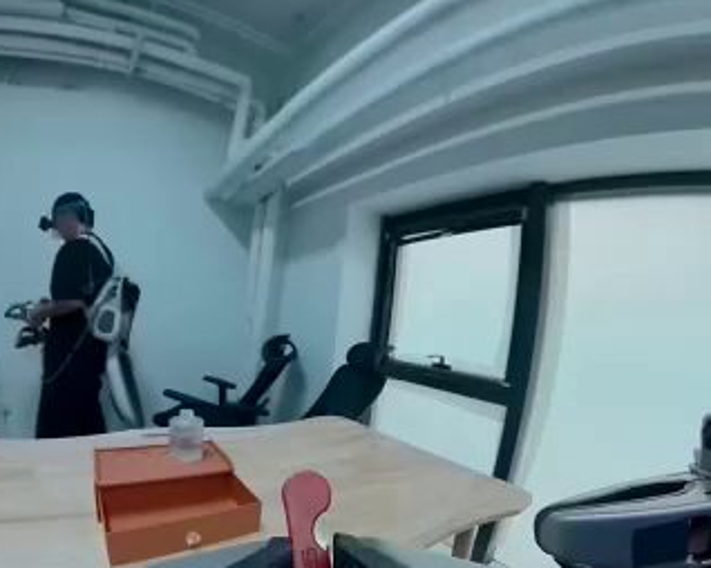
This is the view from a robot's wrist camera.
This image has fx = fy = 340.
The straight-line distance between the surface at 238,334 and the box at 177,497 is 2.15 m.
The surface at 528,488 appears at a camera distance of 1.21 m.
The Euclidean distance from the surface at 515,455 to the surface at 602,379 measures 0.45 m.
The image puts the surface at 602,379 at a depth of 1.15 m.
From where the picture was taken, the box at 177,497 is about 0.43 m away.
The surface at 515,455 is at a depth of 1.22 m.
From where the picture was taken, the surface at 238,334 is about 2.49 m away.
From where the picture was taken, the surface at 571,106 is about 1.07 m away.
